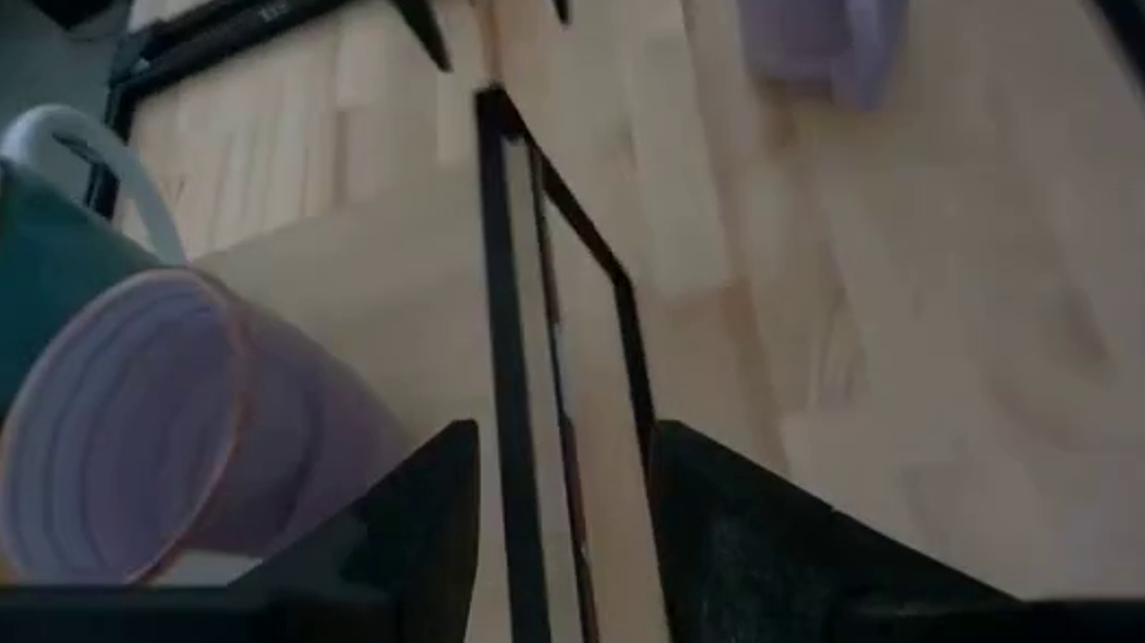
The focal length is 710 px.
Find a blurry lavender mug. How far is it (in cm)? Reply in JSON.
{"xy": [818, 7], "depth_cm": 36.0}
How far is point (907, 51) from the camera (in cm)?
41.6
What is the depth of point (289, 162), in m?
0.57
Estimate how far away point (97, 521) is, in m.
0.20
